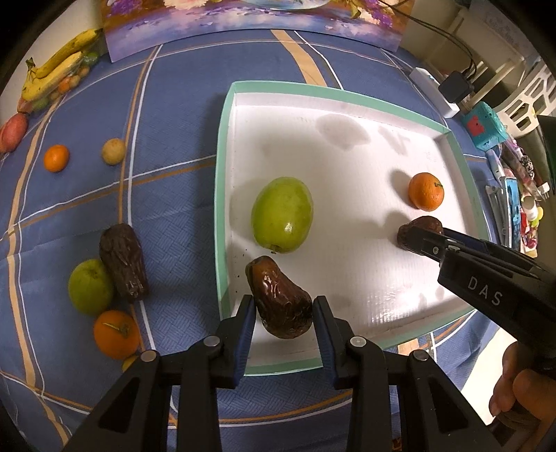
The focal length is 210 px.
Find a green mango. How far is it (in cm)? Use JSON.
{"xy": [282, 219], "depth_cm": 12.0}
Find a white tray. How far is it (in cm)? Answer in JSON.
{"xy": [222, 195], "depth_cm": 13.0}
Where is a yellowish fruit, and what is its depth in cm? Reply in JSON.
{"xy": [113, 151], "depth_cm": 13.2}
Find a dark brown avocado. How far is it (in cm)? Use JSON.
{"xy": [278, 303], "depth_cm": 10.8}
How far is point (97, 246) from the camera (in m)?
0.129
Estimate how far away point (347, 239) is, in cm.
16.2
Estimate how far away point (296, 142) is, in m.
0.173
